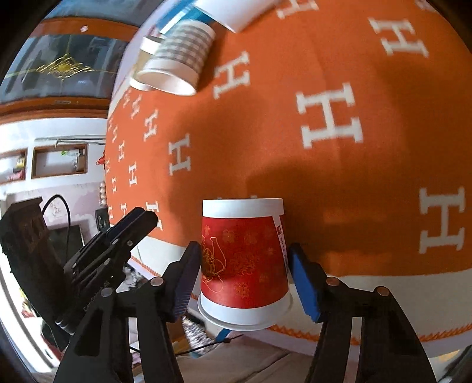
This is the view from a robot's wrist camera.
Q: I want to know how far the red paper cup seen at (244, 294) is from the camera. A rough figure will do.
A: 9 cm
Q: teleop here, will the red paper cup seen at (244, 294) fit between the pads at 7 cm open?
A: yes
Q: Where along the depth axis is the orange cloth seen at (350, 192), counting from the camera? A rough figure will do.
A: 11 cm
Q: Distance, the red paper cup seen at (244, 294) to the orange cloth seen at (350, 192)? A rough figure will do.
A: 10 cm
